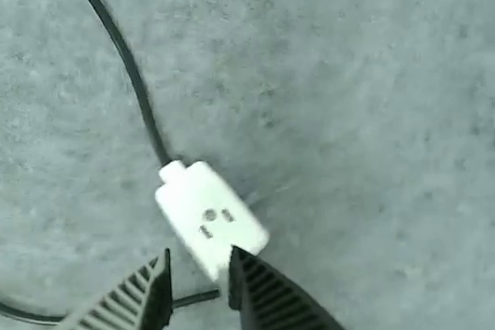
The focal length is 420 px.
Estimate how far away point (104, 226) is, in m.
0.188
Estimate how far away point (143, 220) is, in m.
0.189
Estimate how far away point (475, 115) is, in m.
0.175
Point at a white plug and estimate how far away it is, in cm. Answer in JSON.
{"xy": [209, 217], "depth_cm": 17.0}
